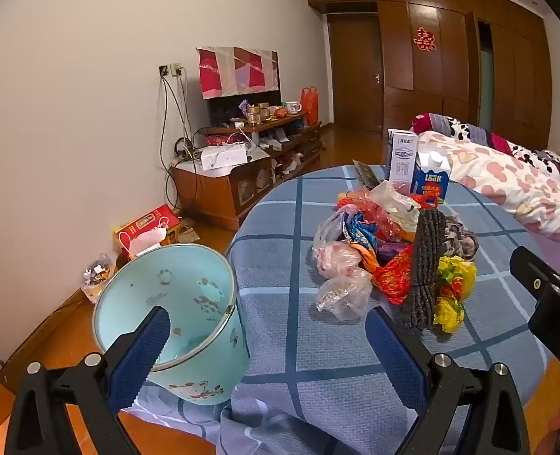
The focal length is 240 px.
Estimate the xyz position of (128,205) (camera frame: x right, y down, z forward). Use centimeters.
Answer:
(-86.4, -13.9, 120.8)

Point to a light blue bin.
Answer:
(172, 317)

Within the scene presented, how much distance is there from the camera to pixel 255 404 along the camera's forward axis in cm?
25.4

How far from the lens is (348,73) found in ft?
10.765

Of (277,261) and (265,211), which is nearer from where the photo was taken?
(277,261)

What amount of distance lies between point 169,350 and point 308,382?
0.347 meters

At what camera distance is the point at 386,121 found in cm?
303.5

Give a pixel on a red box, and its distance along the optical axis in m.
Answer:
(148,226), 1.120 m

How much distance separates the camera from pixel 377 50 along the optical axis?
109.37 inches

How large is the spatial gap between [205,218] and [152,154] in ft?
1.745

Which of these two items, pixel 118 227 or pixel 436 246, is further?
pixel 118 227

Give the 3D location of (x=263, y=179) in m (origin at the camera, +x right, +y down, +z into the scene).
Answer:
(-0.102, -0.313, 1.565)

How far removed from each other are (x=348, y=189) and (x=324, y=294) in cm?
30.8

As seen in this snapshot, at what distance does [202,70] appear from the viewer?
119.0cm

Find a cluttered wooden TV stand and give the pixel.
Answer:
(251, 163)

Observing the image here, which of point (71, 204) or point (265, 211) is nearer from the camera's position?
point (265, 211)

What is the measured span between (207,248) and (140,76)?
4.350 ft

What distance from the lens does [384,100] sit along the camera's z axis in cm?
288.0

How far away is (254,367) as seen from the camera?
0.696ft

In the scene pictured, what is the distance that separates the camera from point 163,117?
1.274 m
